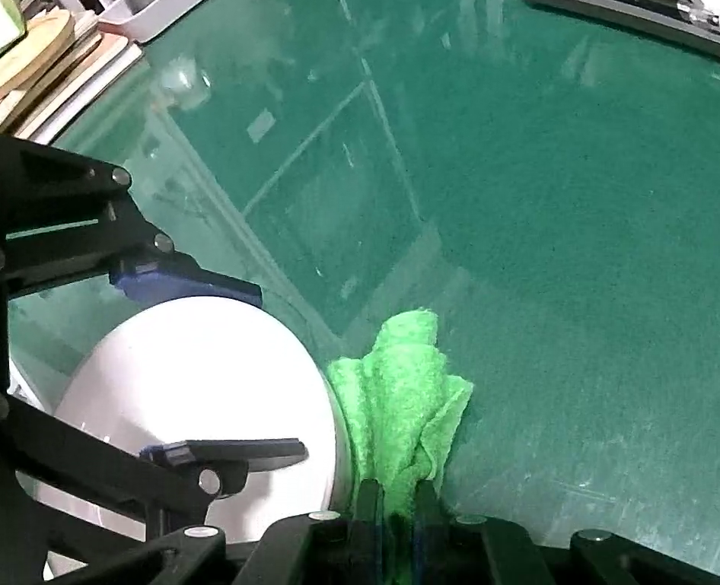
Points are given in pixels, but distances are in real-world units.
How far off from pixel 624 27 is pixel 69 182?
0.964ft

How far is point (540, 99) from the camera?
0.857 feet

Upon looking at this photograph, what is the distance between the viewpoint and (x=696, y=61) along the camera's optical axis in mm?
250

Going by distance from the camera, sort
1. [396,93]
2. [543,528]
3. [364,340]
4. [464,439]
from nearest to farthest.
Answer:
[543,528] → [464,439] → [364,340] → [396,93]

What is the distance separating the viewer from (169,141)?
0.33 meters

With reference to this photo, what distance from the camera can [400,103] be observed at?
0.28m

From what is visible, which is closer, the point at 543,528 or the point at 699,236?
the point at 543,528

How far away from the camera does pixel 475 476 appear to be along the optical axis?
180 mm

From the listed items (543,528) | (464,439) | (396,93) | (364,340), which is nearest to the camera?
(543,528)

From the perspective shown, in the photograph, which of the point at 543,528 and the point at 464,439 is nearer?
the point at 543,528

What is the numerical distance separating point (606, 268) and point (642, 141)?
2.94 inches

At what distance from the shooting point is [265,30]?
1.210ft

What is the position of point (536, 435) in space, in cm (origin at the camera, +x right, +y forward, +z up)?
(6.0, 18.1, -4.8)

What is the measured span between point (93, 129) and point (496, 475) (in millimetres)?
362

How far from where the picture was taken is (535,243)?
0.22 m

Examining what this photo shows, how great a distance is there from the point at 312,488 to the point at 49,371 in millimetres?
187

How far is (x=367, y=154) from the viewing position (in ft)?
0.89

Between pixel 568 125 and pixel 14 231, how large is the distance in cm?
23.2

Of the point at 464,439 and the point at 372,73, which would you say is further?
the point at 372,73

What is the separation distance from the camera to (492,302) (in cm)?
21.2

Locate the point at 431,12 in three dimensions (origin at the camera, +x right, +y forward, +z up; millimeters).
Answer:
(43, 325, 179)

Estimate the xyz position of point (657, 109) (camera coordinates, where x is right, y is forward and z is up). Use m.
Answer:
(0.143, 0.239, 0.093)

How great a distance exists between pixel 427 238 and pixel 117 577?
0.620 ft
